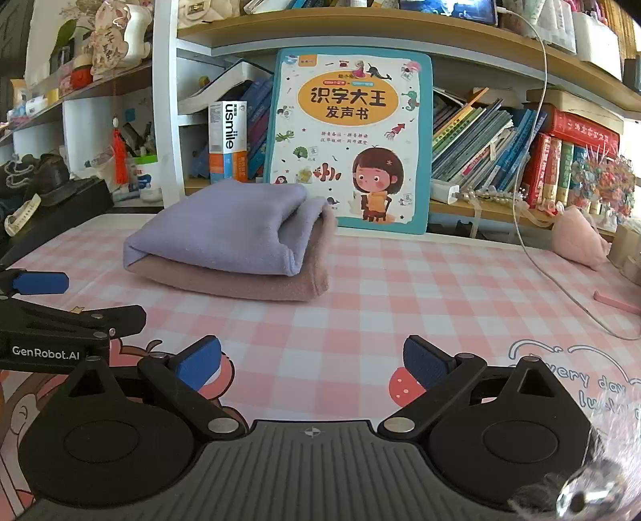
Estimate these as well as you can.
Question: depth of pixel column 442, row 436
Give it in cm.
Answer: Pixel column 442, row 436 is at a depth of 5.0cm.

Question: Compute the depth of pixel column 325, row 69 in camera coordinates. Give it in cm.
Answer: Pixel column 325, row 69 has a depth from the camera of 37.8cm.

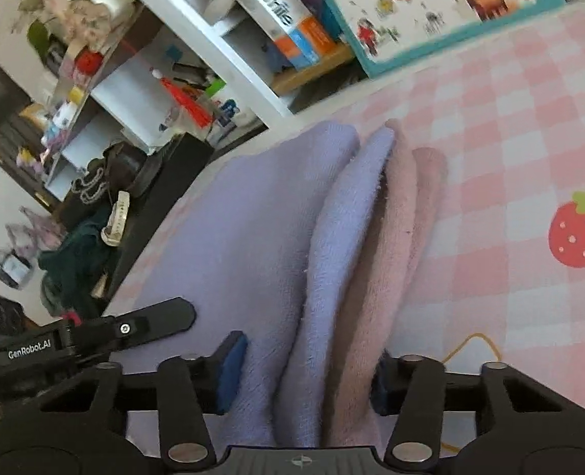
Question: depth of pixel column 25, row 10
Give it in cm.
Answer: Pixel column 25, row 10 is at a depth of 60.5cm.

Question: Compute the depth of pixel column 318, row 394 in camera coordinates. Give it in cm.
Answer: Pixel column 318, row 394 has a depth from the camera of 11.9cm.

